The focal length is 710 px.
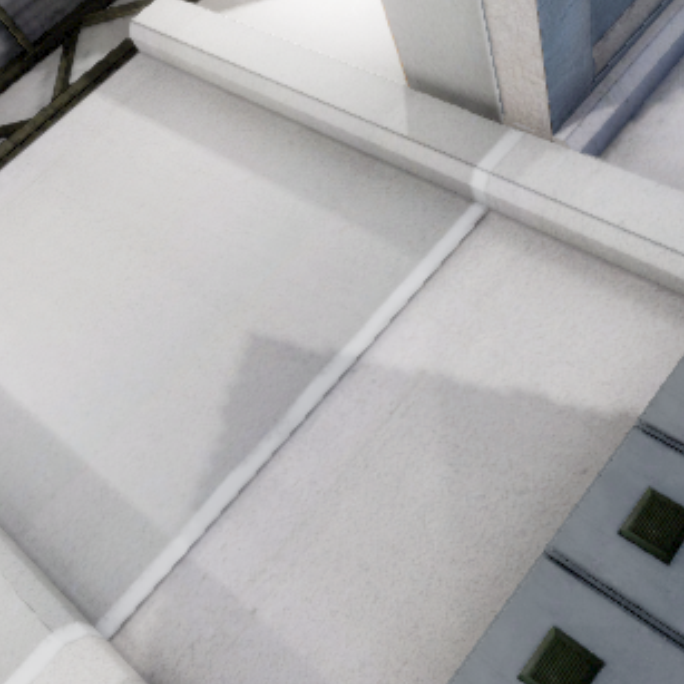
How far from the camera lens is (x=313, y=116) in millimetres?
5651

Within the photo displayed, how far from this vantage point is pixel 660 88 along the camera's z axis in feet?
15.9

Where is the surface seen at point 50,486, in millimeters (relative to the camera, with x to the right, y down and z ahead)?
(-1731, 920, 4726)

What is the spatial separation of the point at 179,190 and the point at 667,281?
3720 mm

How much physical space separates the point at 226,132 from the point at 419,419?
126 inches

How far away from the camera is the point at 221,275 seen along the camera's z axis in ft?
17.2

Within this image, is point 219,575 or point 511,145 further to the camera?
point 511,145

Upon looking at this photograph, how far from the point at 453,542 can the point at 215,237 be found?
9.74 ft

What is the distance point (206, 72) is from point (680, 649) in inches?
226

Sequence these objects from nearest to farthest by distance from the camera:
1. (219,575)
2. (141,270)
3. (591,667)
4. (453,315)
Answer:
(591,667)
(219,575)
(453,315)
(141,270)

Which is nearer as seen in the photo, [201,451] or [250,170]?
[201,451]

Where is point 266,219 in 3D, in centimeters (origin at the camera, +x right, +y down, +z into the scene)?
(-48, -84, 542)

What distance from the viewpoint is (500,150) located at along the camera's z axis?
15.4ft

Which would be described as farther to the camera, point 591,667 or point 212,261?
point 212,261

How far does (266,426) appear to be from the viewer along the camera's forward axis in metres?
4.41

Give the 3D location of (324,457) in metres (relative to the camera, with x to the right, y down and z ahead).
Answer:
(-0.08, 0.68, 4.14)

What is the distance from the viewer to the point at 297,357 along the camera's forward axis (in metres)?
4.62

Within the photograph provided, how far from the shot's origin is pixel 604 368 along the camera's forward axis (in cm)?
381

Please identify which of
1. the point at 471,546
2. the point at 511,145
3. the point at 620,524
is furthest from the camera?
the point at 511,145

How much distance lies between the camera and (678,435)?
2.83 m

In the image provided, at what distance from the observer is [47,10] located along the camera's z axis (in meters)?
7.76

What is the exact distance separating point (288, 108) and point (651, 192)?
2.93 meters

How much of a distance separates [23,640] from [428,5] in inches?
170
